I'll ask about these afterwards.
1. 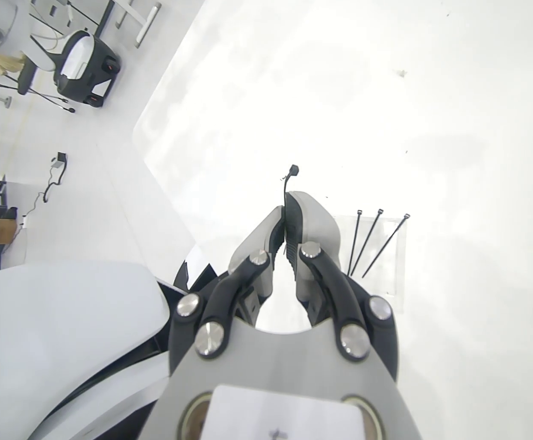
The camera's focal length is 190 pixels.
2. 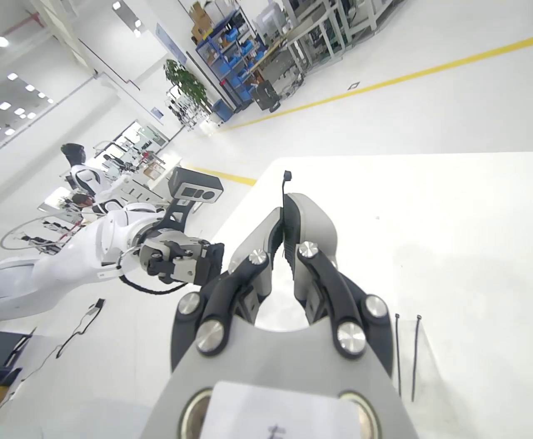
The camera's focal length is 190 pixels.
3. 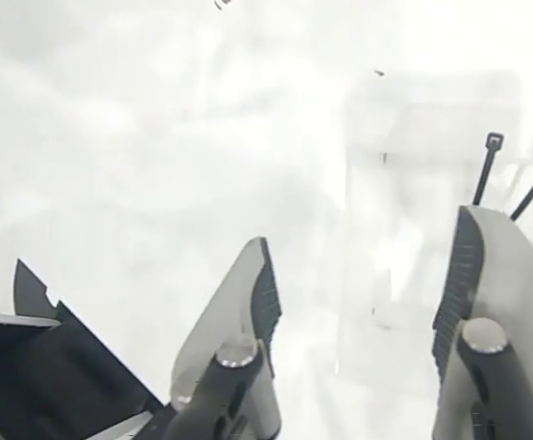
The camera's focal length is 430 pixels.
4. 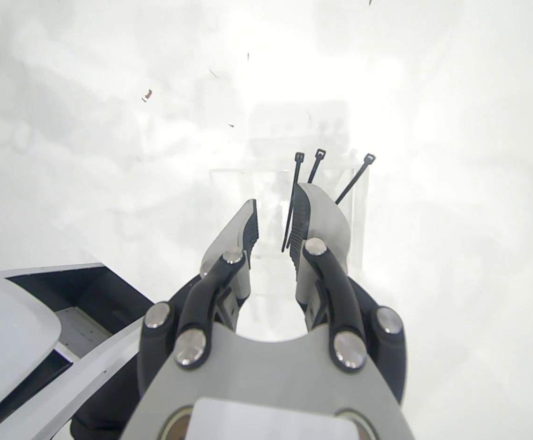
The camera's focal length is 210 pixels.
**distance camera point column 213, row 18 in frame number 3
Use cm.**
The depth is 20.5 cm.

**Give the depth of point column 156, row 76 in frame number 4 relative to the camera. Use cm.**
About 15.6 cm from the camera.

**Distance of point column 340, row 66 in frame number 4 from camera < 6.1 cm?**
no

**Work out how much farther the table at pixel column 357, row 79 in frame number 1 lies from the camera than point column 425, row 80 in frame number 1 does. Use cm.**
It's 4.1 cm deeper.

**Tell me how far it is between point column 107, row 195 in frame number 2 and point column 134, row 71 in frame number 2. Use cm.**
About 537.9 cm, straight-line.

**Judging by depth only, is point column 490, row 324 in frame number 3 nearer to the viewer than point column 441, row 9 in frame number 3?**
yes

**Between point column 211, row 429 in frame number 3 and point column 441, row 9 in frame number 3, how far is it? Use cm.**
16.3 cm or so.

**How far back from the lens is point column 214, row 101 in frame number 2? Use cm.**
Roughly 474.3 cm from the viewpoint.

